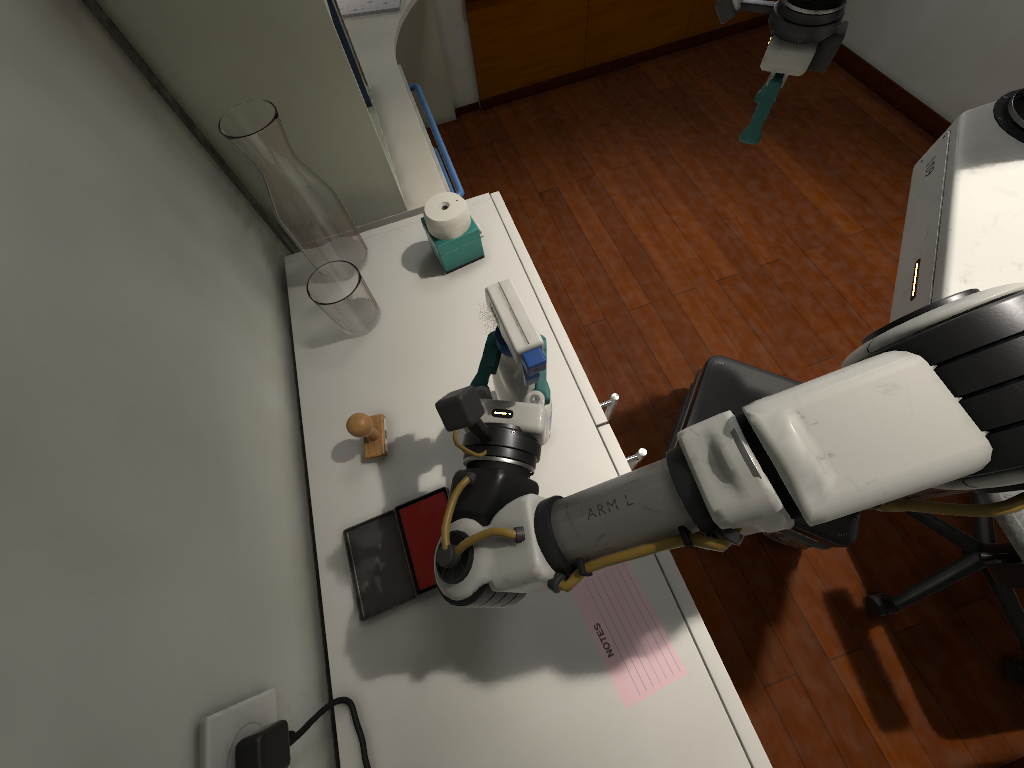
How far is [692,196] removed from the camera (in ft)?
5.831

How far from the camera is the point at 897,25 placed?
5.891ft

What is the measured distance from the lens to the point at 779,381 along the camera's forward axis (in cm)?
112.8

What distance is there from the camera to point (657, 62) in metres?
2.214

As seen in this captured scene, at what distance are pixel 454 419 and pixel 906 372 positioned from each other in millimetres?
245

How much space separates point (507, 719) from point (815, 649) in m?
1.099

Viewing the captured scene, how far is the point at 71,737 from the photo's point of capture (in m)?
0.229

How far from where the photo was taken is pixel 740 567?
1.160 meters

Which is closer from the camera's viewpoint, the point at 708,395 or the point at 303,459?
the point at 303,459

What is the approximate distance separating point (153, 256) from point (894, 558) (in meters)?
1.757

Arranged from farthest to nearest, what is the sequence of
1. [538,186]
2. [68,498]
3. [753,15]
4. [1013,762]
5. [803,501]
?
[753,15] > [538,186] > [1013,762] > [68,498] > [803,501]

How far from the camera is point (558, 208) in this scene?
1.818 meters

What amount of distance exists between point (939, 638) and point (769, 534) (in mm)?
467

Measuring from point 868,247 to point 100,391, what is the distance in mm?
2227

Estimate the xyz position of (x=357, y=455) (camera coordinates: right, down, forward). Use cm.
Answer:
(-21.8, 10.1, 56.1)

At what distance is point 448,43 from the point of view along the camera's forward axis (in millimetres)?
1887

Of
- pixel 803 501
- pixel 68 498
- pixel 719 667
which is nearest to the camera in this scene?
pixel 803 501

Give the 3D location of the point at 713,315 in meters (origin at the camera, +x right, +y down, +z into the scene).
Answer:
(0.769, -0.261, 1.516)

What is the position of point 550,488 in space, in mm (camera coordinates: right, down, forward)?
(50, 137, 519)

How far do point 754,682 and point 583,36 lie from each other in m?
2.754

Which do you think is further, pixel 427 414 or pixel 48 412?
pixel 427 414

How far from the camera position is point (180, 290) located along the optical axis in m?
0.449

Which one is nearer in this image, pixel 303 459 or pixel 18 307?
pixel 18 307
